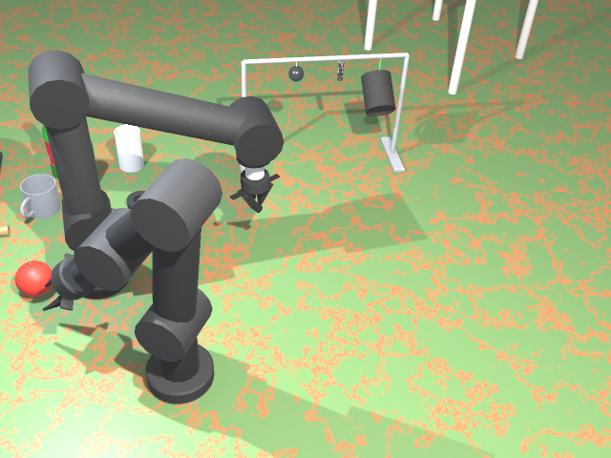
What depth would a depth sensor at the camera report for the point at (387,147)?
approximately 207 cm
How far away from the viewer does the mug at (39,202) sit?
approximately 176 cm
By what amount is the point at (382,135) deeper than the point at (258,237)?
approximately 36 cm
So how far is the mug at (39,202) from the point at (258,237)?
approximately 54 cm
